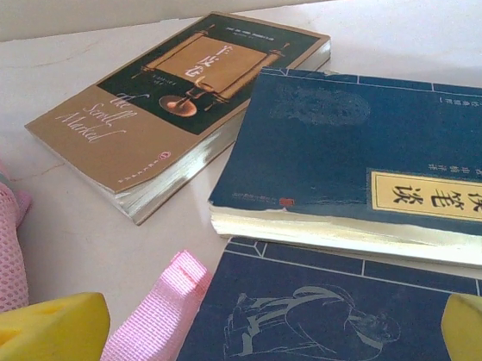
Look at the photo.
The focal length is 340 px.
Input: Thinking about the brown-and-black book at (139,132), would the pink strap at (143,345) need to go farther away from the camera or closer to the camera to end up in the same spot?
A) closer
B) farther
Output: B) farther
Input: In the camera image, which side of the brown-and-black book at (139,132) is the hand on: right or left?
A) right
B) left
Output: A) right
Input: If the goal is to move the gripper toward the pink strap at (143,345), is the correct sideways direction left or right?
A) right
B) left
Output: B) left
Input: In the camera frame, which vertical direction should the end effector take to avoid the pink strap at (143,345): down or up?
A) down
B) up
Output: B) up
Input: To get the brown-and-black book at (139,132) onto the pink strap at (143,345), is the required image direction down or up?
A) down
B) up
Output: A) down
